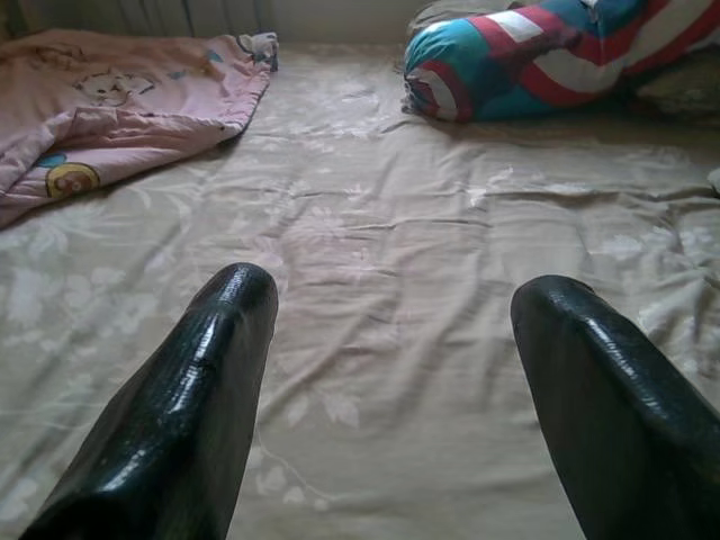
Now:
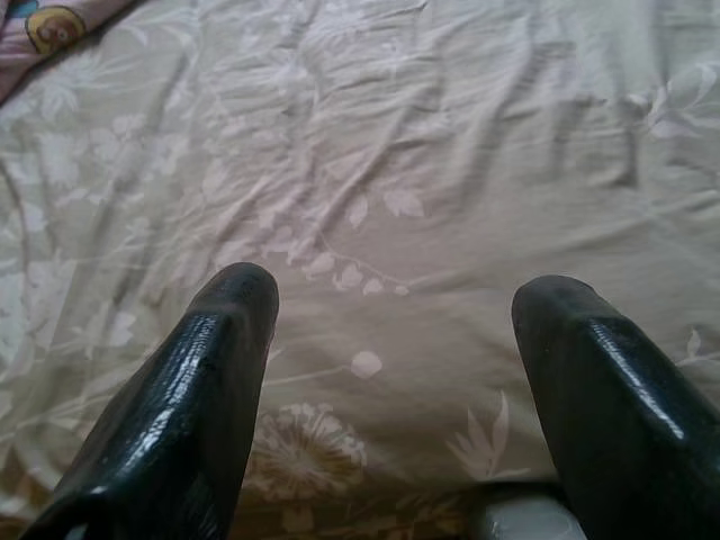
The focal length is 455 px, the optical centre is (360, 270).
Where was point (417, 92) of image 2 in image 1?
[375, 302]
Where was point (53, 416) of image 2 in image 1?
out of view
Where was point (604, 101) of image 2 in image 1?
hidden
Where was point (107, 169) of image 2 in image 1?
[70, 316]
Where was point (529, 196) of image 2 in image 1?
[457, 423]
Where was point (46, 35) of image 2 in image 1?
[62, 184]
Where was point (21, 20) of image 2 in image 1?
[45, 170]
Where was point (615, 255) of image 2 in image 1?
[530, 502]
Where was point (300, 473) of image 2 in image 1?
out of view
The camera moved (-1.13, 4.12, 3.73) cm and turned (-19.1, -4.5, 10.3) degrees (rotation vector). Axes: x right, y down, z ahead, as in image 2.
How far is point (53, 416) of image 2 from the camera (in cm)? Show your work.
Same point in image 1: out of view, so can't triangulate
Depth by eye ≈ 34.0 cm
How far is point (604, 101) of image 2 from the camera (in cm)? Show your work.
Same point in image 1: hidden, so can't triangulate
Depth by eye ≈ 41.9 cm
